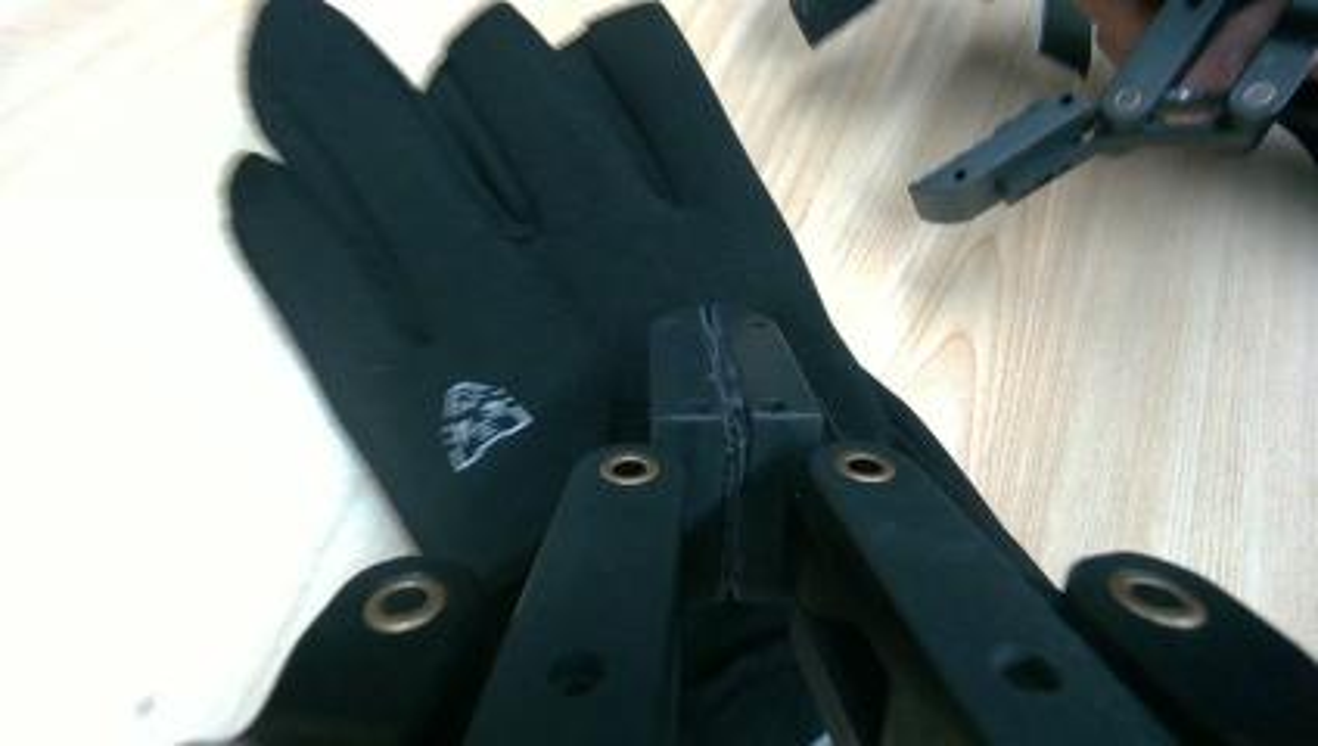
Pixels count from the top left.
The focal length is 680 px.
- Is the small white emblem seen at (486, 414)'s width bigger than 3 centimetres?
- no
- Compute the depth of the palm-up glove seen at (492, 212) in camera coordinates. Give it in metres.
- Approximately 0.176 metres.
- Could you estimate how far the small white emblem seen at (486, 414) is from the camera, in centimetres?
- Estimated at 14.6 centimetres.
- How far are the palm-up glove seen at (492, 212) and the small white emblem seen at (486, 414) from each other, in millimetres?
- approx 59 millimetres
